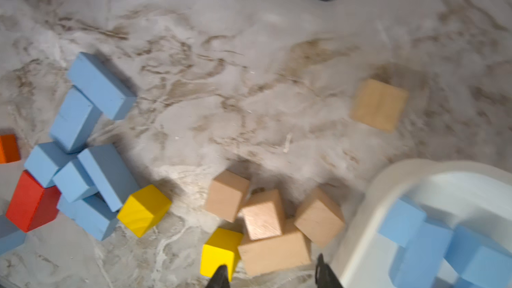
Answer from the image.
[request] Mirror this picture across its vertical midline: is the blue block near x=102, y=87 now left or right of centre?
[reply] Right
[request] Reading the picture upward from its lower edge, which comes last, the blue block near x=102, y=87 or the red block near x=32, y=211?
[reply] The blue block
